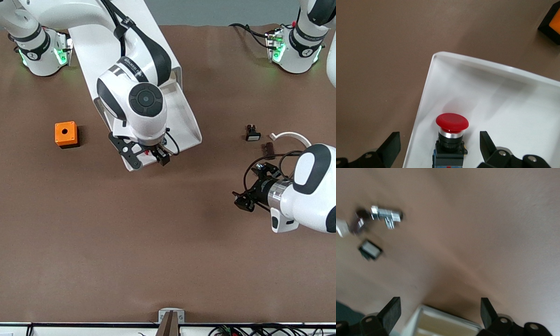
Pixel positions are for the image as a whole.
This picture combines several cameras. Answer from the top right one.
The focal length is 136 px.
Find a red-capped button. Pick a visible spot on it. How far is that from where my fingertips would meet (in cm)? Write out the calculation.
Where the fingertips would meet: at (439, 133), depth ≈ 16.4 cm
Red-capped button: at (452, 123), depth ≈ 16.2 cm
Ahead = object depth - fingertip depth = 16.2 - 16.4 = -0.2 cm
Right of the fingertips ≈ 1.5 cm
Down from the fingertips ≈ -1.4 cm
Straight-line distance = sqrt(ahead^2 + right^2 + down^2) = sqrt((-0.2)^2 + 1.5^2 + (-1.4)^2) = 2.1 cm
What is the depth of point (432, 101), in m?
0.181
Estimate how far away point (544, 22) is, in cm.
31.9
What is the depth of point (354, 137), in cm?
30.8
